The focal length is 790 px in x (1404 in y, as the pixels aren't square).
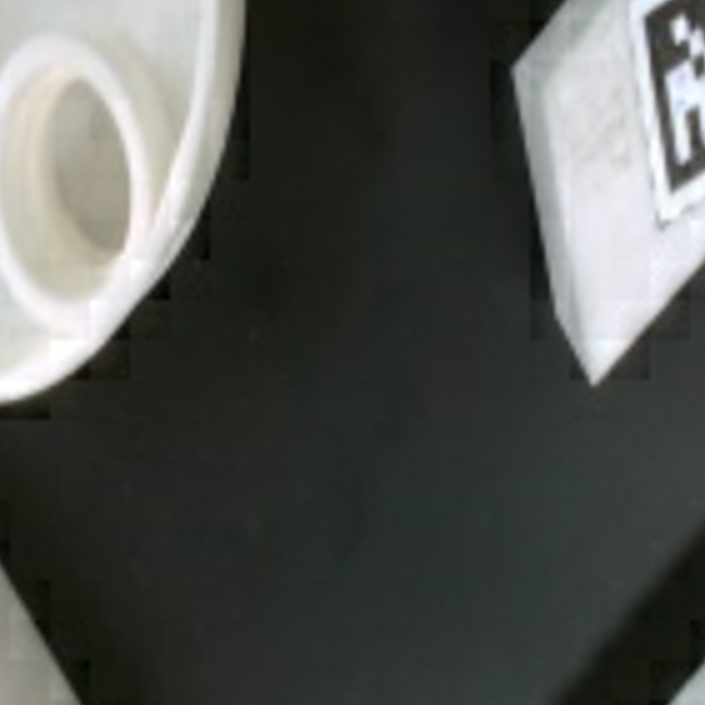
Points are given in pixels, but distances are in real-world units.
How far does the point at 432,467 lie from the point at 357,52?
0.194 ft

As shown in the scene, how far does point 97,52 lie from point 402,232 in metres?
0.07

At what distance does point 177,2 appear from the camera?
0.17m

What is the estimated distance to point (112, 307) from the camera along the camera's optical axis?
15.6 cm

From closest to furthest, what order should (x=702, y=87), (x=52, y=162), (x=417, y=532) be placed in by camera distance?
(x=702, y=87) → (x=52, y=162) → (x=417, y=532)

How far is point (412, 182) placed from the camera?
0.19 m

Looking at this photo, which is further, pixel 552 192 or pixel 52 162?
pixel 52 162

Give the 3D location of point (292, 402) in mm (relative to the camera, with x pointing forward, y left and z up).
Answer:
(194, 15, -7)

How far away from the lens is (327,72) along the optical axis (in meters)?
0.18

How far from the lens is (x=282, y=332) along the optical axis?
0.19 meters

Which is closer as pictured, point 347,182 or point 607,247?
point 607,247

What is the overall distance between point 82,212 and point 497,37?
3.76 inches

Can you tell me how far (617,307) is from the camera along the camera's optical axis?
0.15 m

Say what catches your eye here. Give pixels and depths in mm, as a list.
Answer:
- tagged leg [677, 112]: 147 mm

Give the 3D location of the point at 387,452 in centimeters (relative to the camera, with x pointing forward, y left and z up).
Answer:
(19.5, -0.9, -1.4)

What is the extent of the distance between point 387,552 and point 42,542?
8.5 cm

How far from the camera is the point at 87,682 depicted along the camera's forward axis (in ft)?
0.68

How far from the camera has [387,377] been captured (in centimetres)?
19.3
